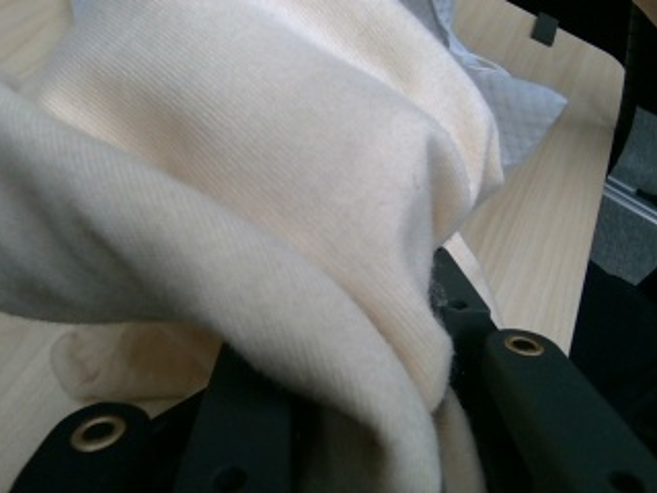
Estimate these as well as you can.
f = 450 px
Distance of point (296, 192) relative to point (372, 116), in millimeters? 18 millimeters
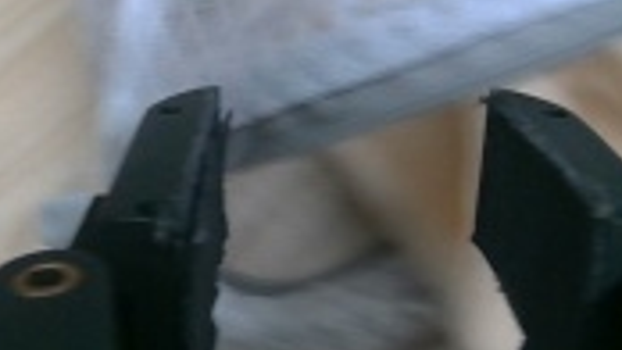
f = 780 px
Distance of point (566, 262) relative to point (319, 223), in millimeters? 83 millimeters
